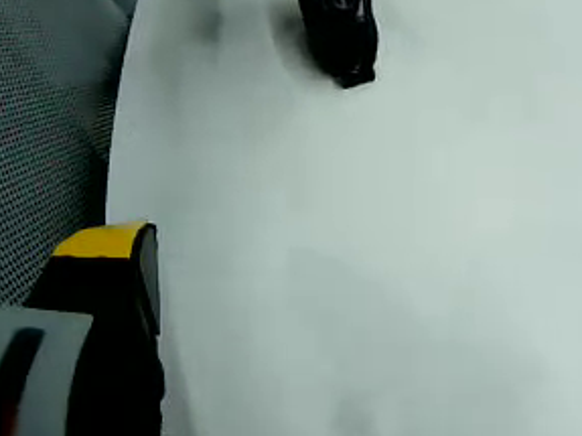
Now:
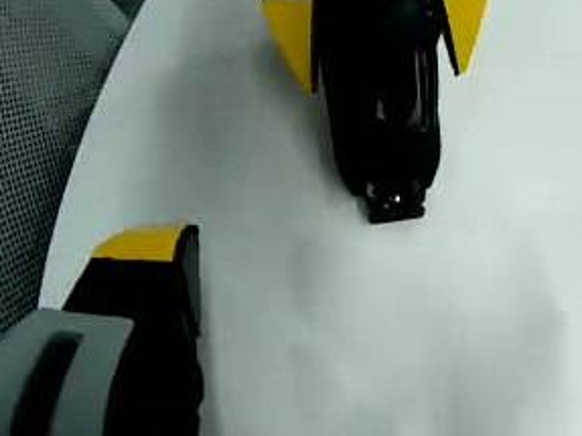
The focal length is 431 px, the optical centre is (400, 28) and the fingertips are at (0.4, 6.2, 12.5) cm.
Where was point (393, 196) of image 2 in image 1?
[354, 67]
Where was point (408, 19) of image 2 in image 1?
out of view
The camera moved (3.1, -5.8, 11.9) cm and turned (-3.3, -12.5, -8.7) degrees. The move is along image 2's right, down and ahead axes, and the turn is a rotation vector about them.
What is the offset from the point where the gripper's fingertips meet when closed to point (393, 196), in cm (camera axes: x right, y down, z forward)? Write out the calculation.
In image 1: (354, 67)
Lens distortion: small
With the camera's turn undone = (354, 67) rotated by (3.3, 12.5, 8.7) degrees = (445, 42)
Shift in y = 42 − 196 = -154 px
Pixels from centre = 42 − 28 = 14 px
Depth = (focal length × move down − pixels from centre × move ahead) ÷ shift = (431 × (-5.8) − 14 × 11.9) ÷ (-154) = (-2499.8 − 166.6) ÷ (-154) = -2666.4 ÷ (-154) = 17.3 cm
Right of the camera ≈ -0.3 cm
Down from the camera ≈ 7.1 cm
From the fingertips = (right, down, depth) − fingertips = (-0.3, 7.1, 17.3) − (0.4, 6.2, 12.5) = (-0.7, 0.9, 4.8) cm
Is that point where the fingertips would close? no
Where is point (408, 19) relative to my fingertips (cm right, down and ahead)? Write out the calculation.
In image 1: out of view, so can't triangulate
Estimated depth ≈ 15.2 cm
Right of the camera = (x − centre x) × depth ÷ focal length = (408 − 400) × 15.2 ÷ 431 = 0.3 cm
Down from the camera = (y − centre y) × depth ÷ focal length = (19 − 28) × 15.2 ÷ 431 = -0.3 cm
From the fingertips = (right, down, depth) − fingertips = (0.3, -0.3, 15.2) − (0.4, 6.2, 12.5) = (-0.1, -6.5, 2.7) cm
Is that point where the fingertips would close? no
